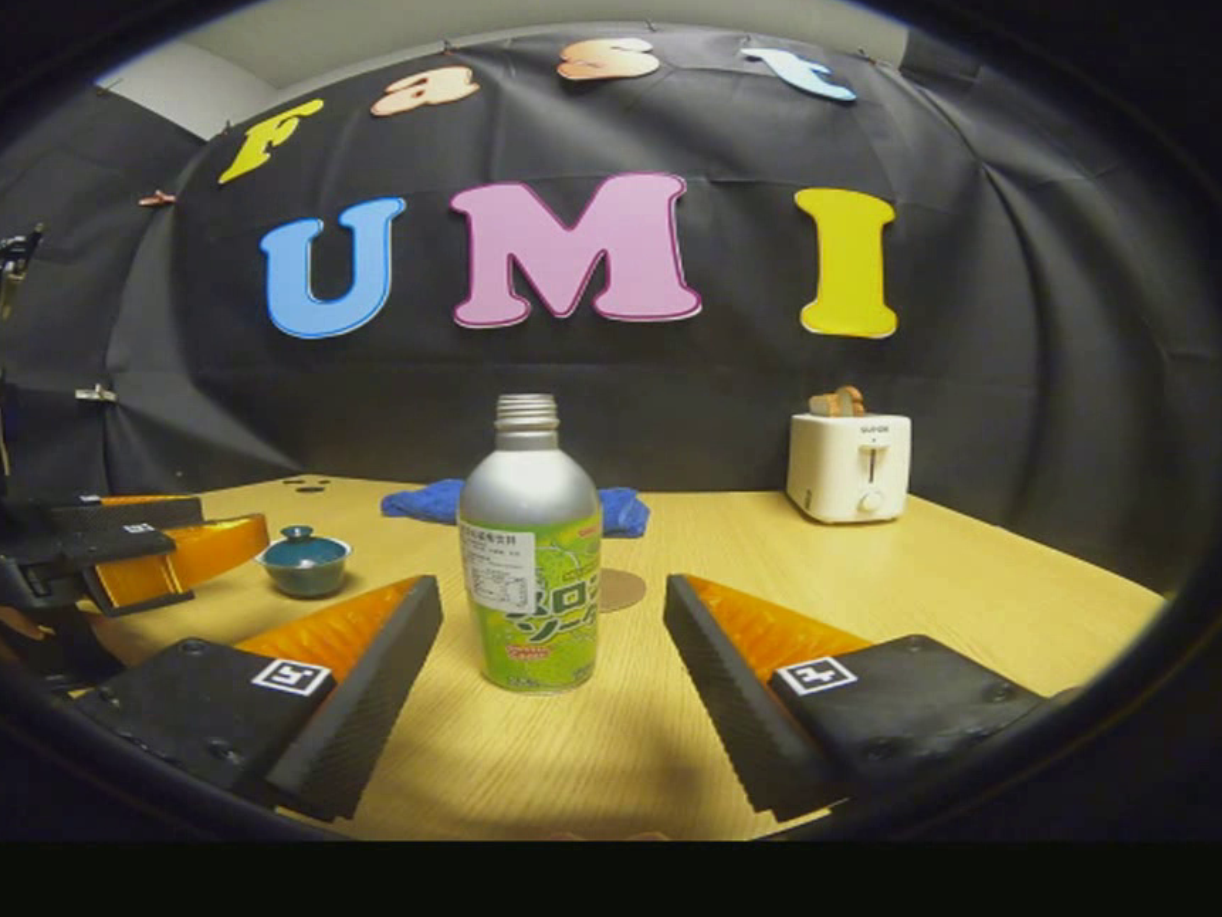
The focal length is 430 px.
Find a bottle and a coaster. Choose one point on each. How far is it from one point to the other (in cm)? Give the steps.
Bottle: pixel (528, 508), depth ≈ 17.7 cm
Coaster: pixel (623, 586), depth ≈ 34.9 cm
Offset in the image plane ≈ 13.2 cm
Depth offset = 34.9 - 17.7 = 17.2 cm
Distance = sqrt(offset in the image plane^2 + depth offset^2) = sqrt(13.2^2 + 17.2^2) = 21.7 cm
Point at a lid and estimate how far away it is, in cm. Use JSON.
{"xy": [301, 551], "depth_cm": 30.4}
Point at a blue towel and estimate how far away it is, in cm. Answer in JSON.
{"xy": [427, 504], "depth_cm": 54.2}
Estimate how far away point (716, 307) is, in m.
0.557
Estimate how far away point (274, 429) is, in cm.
71.4
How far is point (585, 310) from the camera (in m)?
0.588
